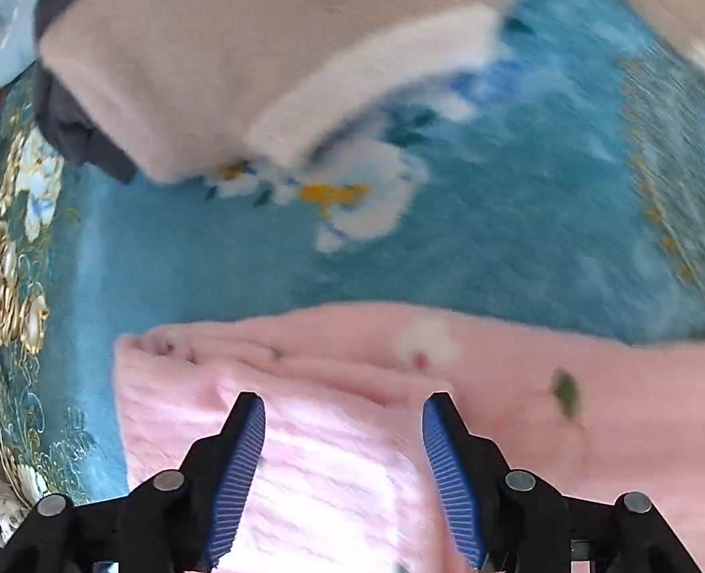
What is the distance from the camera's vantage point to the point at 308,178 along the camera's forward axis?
26.4cm

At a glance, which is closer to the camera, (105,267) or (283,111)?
(283,111)

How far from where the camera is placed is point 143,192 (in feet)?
1.125

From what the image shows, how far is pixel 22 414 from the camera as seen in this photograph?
1.608 feet

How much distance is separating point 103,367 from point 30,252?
280 mm

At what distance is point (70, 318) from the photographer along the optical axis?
1.323ft

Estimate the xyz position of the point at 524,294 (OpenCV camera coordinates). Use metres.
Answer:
(0.086, 0.004, 0.194)

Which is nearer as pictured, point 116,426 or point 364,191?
point 364,191

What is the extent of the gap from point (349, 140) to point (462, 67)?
0.085 meters

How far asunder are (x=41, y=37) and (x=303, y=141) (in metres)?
0.227

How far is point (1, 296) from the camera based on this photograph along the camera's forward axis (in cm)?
52.9

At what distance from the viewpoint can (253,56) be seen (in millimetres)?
216

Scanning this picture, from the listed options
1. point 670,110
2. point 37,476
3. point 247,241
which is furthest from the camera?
point 37,476

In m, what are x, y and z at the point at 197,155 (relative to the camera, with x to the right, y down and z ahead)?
(-0.114, -0.097, 0.279)

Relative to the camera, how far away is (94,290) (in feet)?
1.233

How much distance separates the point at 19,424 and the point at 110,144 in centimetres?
52.9

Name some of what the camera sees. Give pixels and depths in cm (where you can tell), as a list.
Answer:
- beige sweater (266,23): 20.3 cm
- pink garment (333,465)

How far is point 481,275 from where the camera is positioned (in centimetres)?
20.6
